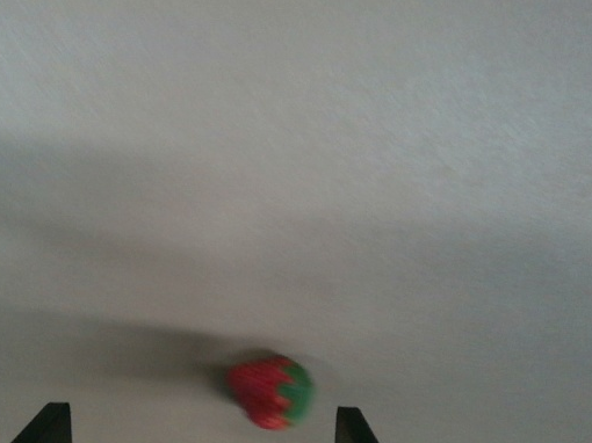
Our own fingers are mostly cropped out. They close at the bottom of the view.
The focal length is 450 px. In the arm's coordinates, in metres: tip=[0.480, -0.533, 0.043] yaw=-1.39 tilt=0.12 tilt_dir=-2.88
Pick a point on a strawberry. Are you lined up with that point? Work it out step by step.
Strawberry: pixel (273, 390)
Where the gripper would land: (209, 374)
Offset right in the picture ~ 0.028 m
Offset up in the picture ~ 0.002 m
Picture right, in the arm's axes = (cos(yaw), sin(yaw)) = (cos(-1.39), sin(-1.39)) = (0.180, -0.984)
Picture up, in the arm's axes = (-sin(yaw), cos(yaw)) = (0.984, 0.180)
Move = offset right * picture right + offset up * picture up = 0.028 * (0.180, -0.984) + 0.002 * (0.984, 0.180) = (0.007, -0.027) m
Target = tip + move = (0.480, -0.533) + (0.007, -0.027) = (0.487, -0.560) m
Distance to move = sqrt(0.007**2 + (-0.027)**2) = 0.028 m
Lined up (within 0.02 m)? 0.028 >= 0.02, so no
